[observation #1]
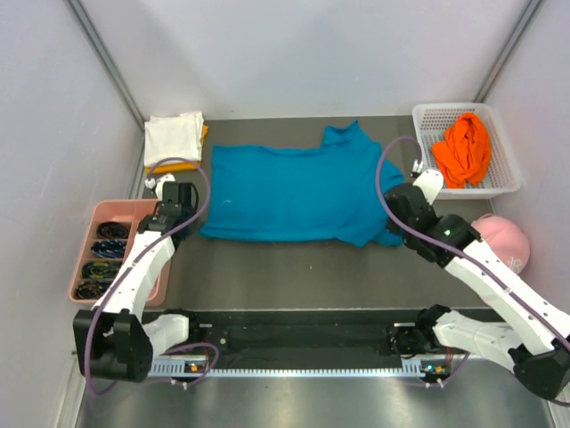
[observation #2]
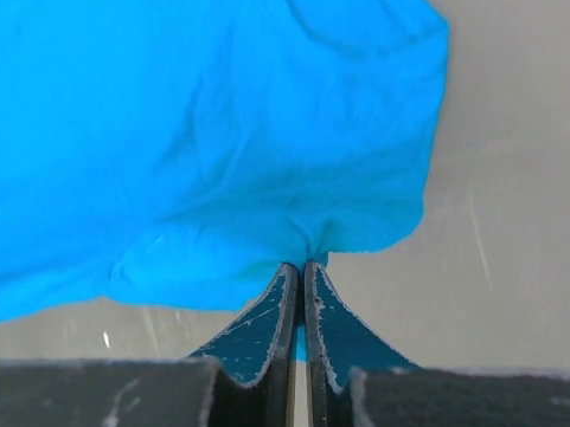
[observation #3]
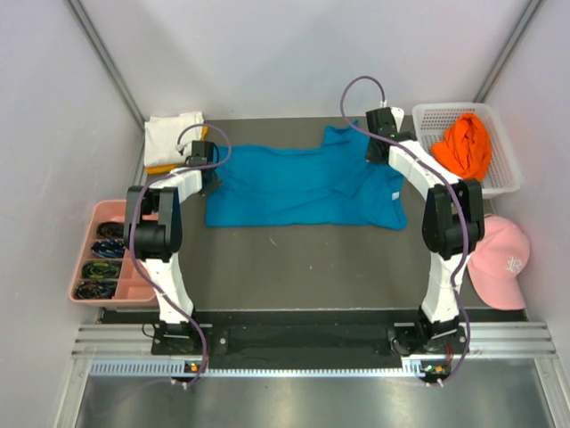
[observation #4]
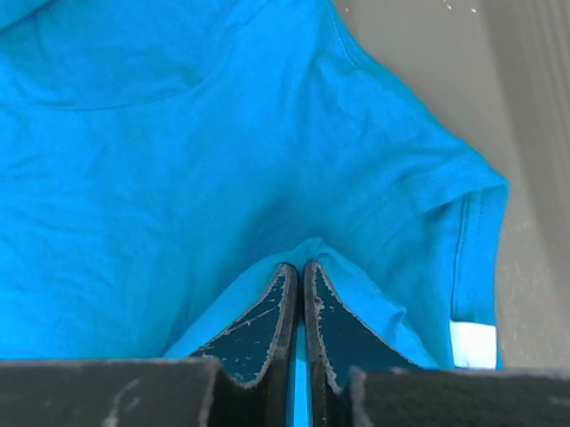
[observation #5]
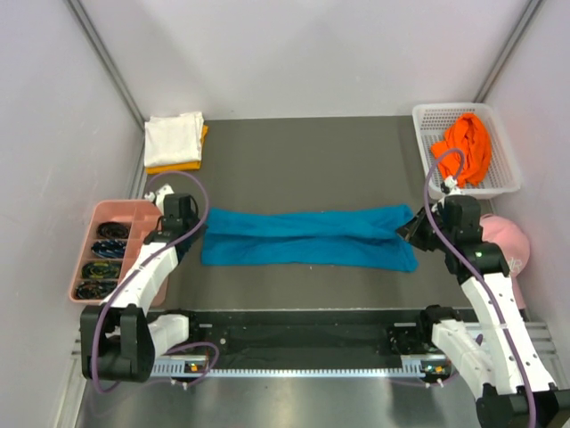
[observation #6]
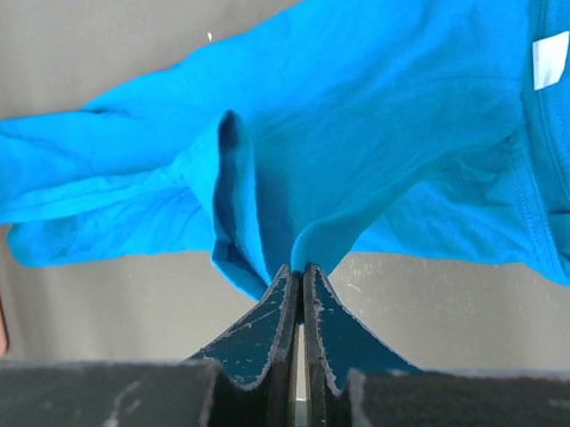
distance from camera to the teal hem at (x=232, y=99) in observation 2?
About 0.332 m.
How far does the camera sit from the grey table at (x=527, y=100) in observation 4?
About 0.225 m.
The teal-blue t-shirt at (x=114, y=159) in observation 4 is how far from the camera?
About 0.239 m.
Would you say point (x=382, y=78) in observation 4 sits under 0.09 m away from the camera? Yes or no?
No.
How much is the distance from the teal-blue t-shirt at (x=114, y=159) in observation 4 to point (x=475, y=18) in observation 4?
About 0.193 m.
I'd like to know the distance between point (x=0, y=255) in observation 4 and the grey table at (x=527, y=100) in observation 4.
About 0.282 m.
